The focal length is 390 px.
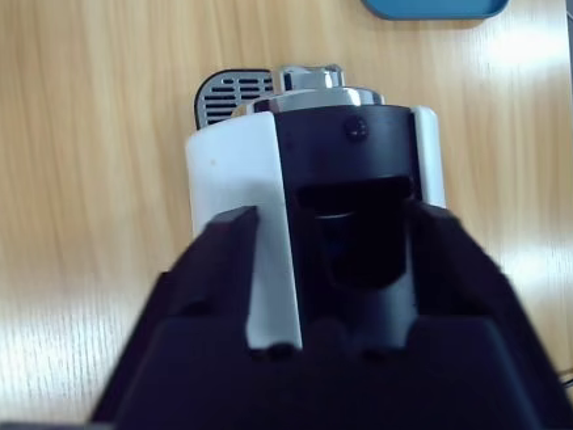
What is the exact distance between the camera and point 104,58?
0.307 meters

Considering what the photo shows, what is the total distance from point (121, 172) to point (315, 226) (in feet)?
0.762

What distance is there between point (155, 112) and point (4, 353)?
0.207 meters

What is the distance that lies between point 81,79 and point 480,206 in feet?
1.210

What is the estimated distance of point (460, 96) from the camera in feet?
1.237

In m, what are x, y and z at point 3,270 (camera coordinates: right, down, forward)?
(-0.200, 0.040, 0.294)

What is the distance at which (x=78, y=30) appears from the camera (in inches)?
11.92

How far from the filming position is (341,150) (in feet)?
0.405

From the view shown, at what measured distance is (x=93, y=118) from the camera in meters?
0.306

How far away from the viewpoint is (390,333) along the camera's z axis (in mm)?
128

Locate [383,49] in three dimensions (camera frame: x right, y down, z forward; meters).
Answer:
(0.090, -0.153, 0.357)

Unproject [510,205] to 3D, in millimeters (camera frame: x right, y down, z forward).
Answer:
(238, -11, 393)

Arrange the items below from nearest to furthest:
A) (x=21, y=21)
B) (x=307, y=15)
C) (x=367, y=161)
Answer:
(x=367, y=161)
(x=21, y=21)
(x=307, y=15)

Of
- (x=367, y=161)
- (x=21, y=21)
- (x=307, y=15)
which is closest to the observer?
(x=367, y=161)

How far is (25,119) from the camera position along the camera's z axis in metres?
0.296

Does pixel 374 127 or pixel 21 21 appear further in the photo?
pixel 21 21

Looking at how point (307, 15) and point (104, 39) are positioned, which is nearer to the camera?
point (104, 39)

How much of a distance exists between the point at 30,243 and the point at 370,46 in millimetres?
318

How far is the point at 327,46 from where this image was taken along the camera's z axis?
1.132 ft

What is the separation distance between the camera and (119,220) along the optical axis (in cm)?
31.1

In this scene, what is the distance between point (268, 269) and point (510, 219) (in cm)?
36.4

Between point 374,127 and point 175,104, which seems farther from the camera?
point 175,104

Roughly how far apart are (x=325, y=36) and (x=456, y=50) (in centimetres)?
13.7
